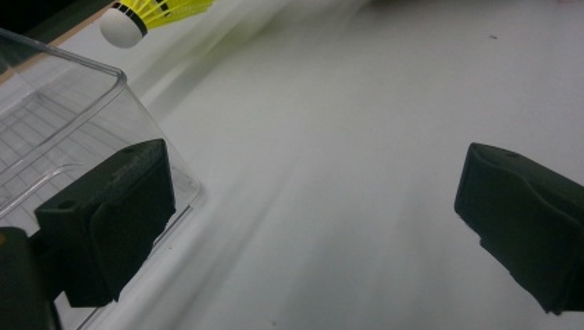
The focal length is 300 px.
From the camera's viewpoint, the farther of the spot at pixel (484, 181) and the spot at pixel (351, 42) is the spot at pixel (351, 42).
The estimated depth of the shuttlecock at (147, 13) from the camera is 22 cm.
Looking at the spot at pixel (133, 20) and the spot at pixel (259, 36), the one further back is the spot at pixel (259, 36).
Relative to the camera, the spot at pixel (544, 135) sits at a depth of 15 cm.
